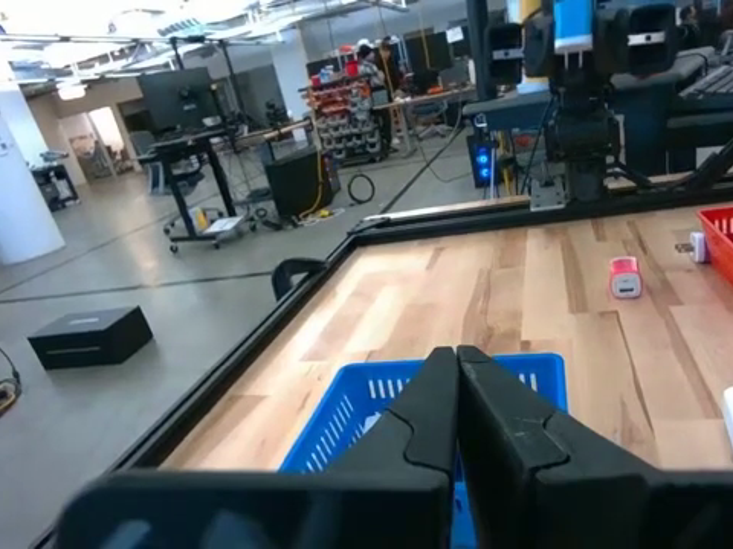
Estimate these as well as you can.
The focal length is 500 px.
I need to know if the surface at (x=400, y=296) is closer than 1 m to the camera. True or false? True.
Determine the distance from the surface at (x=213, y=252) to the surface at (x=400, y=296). About 3.82 m.
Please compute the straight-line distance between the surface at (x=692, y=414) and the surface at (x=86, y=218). About 6.19 m.
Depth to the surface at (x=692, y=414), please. About 0.30 m.
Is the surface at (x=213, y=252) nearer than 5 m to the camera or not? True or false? True.
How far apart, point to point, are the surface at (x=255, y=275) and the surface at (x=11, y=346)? About 1.54 m.
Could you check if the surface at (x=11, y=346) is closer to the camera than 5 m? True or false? True.
